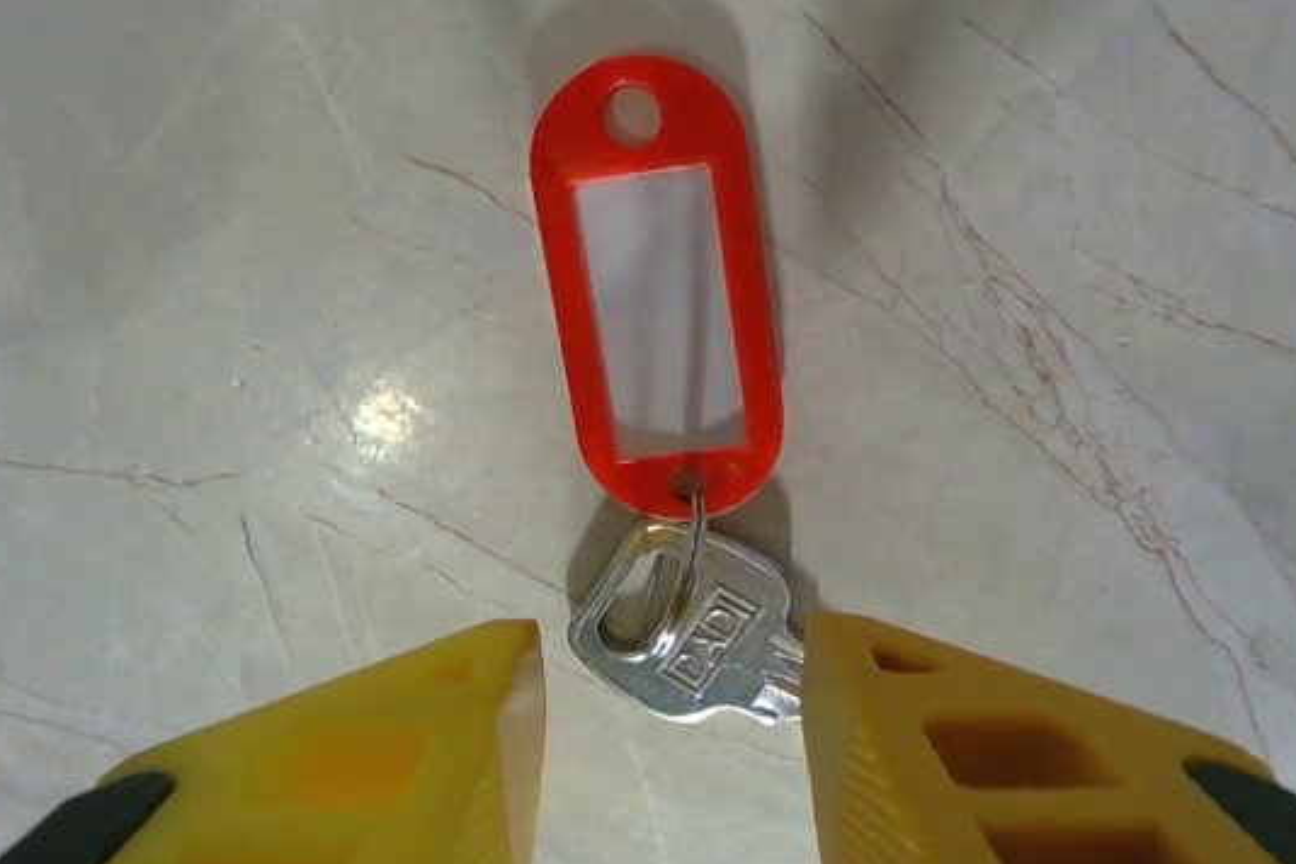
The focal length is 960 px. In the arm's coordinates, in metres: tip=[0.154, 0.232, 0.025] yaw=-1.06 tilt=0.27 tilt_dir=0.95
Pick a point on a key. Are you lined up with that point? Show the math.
Key: at (692, 632)
Spot straight below the gripper: (687, 590)
Offset right in the image ≈ 0.001 m
Offset up in the image ≈ -0.005 m
Image right, in the arm's axes = (cos(yaw), sin(yaw)) = (cos(-1.06), sin(-1.06)) = (0.489, -0.872)
Image up, in the arm's axes = (-sin(yaw), cos(yaw)) = (0.872, 0.489)
Move = offset right × image right + offset up × image up = 0.001 × (0.489, -0.872) + (-0.005) × (0.872, 0.489) = (-0.004, -0.003) m
New position = tip + move = (0.154, 0.232) + (-0.004, -0.003) = (0.150, 0.229) m
Distance to move = √((-0.004)² + (-0.003)²) = 0.005 m
Lined up (within 0.02 m)? 0.005 < 0.02, so yes
